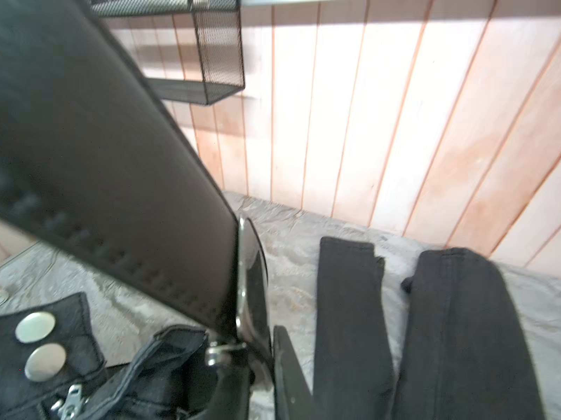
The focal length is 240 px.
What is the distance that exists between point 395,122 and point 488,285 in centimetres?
26.1

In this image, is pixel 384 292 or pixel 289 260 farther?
pixel 289 260

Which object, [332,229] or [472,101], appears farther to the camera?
[332,229]

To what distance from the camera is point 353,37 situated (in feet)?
1.177

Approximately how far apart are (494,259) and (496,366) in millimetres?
213

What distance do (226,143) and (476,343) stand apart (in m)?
0.539

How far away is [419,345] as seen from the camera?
31.4 cm

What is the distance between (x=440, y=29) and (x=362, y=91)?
0.370ft

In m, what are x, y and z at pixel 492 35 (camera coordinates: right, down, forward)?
(0.261, -0.201, 0.307)

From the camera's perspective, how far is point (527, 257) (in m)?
0.421

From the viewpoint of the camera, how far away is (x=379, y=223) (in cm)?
50.0

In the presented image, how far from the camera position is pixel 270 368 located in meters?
0.073

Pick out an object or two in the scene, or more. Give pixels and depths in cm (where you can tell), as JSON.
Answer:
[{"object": "wall", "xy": [395, 109], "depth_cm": 38.7}, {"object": "belt", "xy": [87, 146]}]

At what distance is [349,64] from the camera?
37.9cm

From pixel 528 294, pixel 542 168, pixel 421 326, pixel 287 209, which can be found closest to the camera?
pixel 421 326

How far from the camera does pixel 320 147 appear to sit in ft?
1.540

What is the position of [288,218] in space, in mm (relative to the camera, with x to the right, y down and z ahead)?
(16, 19, 536)

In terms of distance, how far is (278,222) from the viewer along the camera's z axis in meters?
0.531
